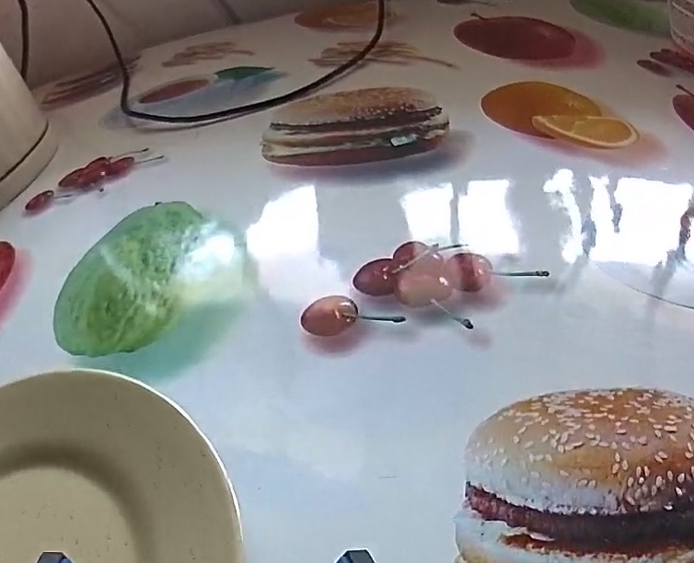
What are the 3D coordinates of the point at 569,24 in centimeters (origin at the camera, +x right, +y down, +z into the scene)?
(17.1, -19.3, 36.5)

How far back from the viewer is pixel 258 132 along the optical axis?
11.56 inches

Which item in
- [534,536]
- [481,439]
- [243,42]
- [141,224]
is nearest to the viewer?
[534,536]

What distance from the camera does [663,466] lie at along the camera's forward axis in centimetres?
13.8

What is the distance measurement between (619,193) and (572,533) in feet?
0.488

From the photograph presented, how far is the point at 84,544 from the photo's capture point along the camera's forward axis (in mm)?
133

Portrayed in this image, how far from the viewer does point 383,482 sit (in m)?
0.147

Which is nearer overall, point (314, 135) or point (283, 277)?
point (283, 277)

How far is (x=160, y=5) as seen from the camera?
1.460ft

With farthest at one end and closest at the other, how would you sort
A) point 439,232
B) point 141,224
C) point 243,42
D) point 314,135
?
1. point 243,42
2. point 314,135
3. point 141,224
4. point 439,232

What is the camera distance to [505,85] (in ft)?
0.977

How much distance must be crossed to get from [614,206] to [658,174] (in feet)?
0.134

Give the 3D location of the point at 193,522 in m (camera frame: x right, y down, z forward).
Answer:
(-0.037, 0.059, 0.127)

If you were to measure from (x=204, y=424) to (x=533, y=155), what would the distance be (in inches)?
7.25

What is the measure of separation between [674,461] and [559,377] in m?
0.044

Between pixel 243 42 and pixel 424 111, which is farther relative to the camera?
pixel 243 42

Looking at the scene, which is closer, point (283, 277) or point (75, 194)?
point (283, 277)

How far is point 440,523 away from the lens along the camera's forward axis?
5.37 inches

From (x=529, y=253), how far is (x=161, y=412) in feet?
0.457

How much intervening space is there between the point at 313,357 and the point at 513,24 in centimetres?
31.3

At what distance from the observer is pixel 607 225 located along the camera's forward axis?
0.209 metres

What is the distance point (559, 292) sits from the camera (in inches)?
7.36

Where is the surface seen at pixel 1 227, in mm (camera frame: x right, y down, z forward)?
(-195, -40, 284)
